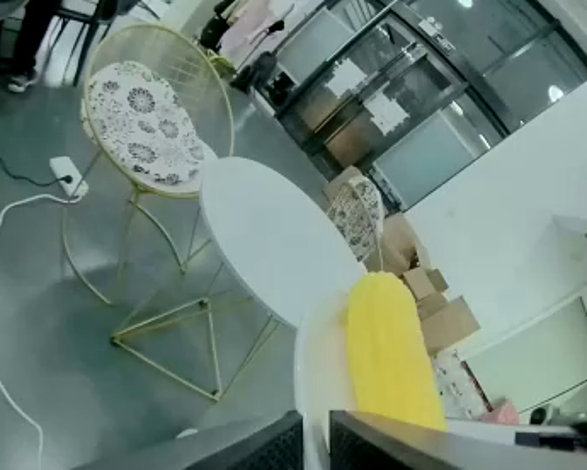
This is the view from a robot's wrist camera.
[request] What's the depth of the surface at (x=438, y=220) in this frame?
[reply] I'd estimate 3253 millimetres.
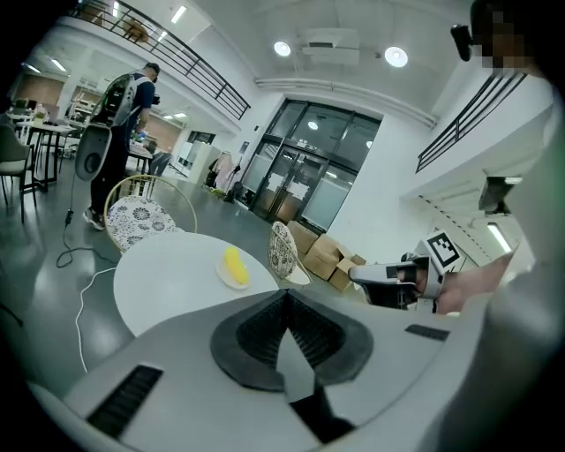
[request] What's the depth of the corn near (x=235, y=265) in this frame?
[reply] I'd estimate 417 millimetres.
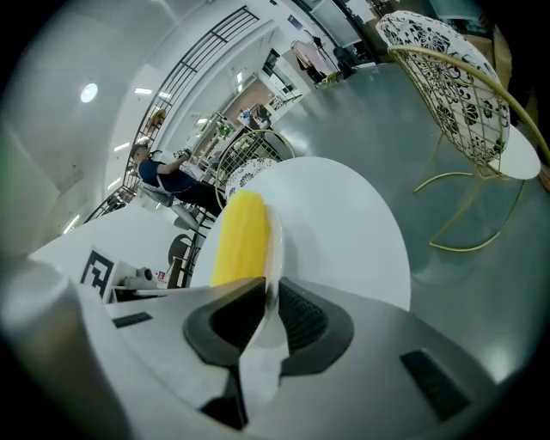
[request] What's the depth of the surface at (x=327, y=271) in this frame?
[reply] I'd estimate 112 millimetres.
